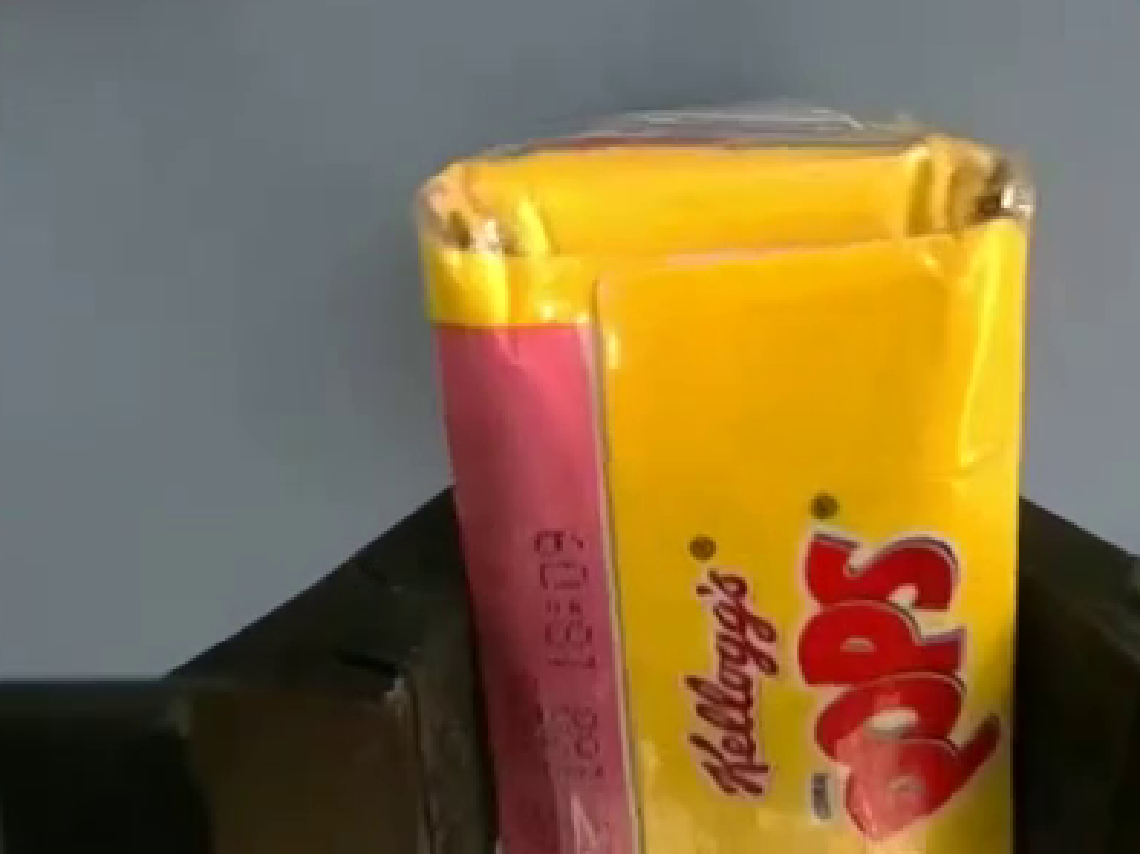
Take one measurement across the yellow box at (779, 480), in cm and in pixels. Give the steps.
Real span ≈ 4.0 cm
Opposite edges: (454, 480), (1017, 480)
Apparent span = 1017 − 454 = 563 px
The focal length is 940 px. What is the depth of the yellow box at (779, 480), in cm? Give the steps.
Distance = focal length × real span / apparent span = 940 × 4.0 / 563 = 6.7 cm
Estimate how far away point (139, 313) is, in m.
0.19
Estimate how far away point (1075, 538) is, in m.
0.08
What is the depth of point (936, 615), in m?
0.07
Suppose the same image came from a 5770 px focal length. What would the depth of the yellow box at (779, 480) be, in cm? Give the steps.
Distance = focal length × real span / apparent span = 5770 × 4.0 / 563 = 41.0 cm
